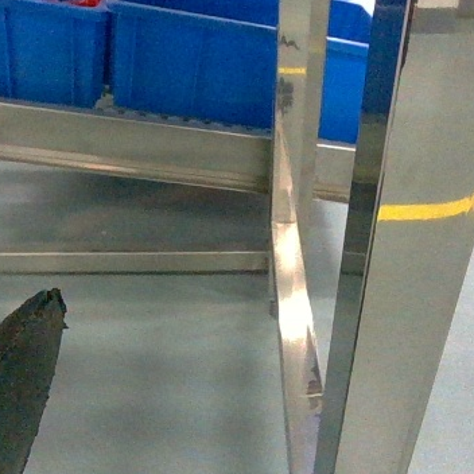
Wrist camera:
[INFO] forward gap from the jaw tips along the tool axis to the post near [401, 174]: 3.3 in
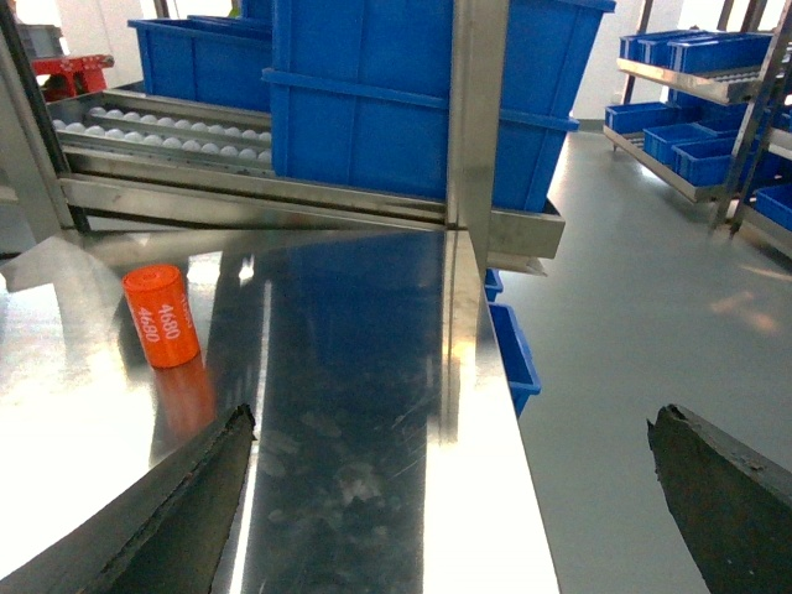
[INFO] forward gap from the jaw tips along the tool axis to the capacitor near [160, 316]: 11.0 in
